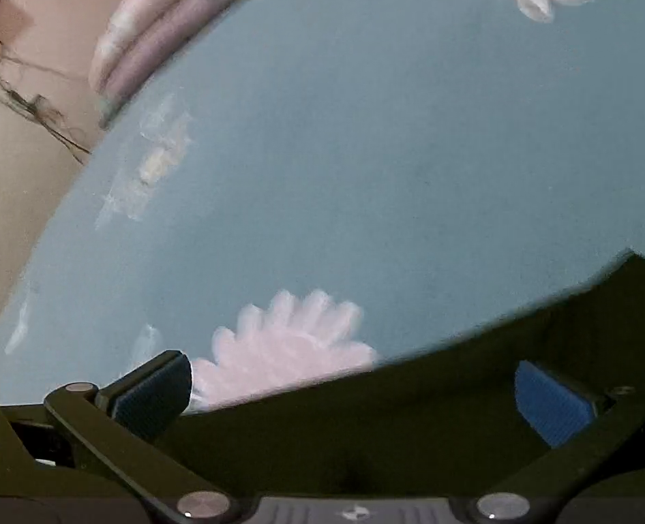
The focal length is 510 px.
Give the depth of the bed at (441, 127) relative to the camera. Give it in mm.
257 mm

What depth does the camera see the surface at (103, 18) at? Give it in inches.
74.2 in

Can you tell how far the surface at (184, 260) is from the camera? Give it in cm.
40.3 cm

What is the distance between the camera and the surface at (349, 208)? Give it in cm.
28.1 cm

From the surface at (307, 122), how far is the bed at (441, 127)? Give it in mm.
146 mm

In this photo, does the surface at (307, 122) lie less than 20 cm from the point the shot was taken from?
nope

